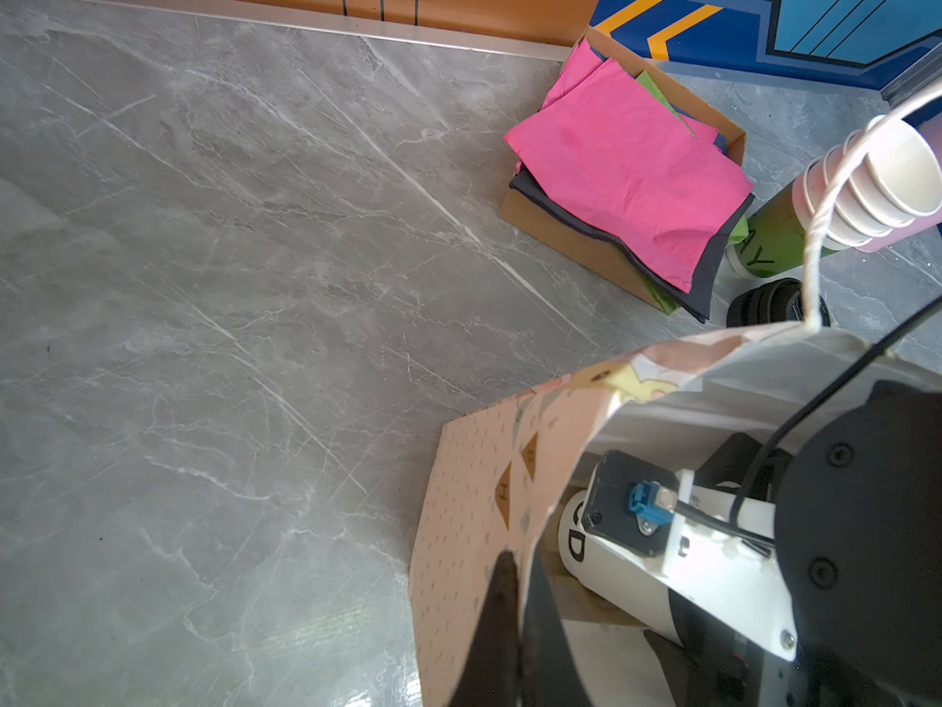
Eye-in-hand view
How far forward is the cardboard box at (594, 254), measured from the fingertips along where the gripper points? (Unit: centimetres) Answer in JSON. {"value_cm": 31.9}
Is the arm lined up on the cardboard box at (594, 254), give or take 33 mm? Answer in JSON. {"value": false}
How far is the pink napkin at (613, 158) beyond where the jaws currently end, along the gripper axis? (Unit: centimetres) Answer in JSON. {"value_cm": 36.8}
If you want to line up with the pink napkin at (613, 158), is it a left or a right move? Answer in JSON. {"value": "right"}
